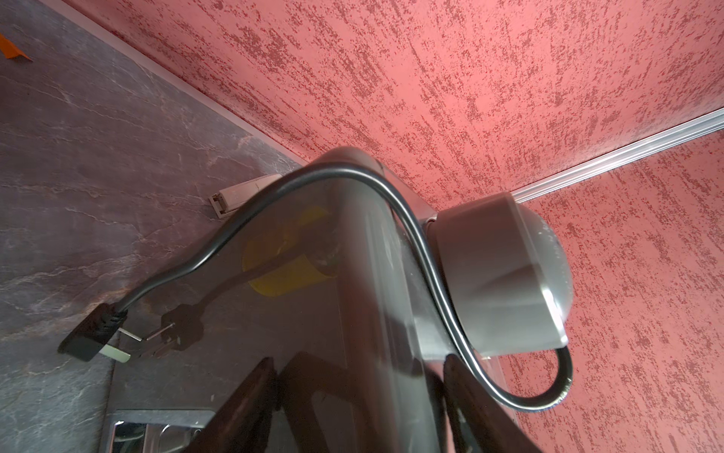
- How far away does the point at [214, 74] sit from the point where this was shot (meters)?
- Around 0.378 meters.
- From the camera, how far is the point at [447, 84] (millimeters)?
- I'd estimate 432 millimeters.
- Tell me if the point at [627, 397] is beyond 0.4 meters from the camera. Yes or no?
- yes
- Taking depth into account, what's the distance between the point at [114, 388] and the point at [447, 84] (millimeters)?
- My estimate is 543 millimeters.
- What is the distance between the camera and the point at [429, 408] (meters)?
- Looks like 0.080 meters.
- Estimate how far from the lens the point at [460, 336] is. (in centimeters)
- The camera is 11.6 centimeters from the point at [460, 336].
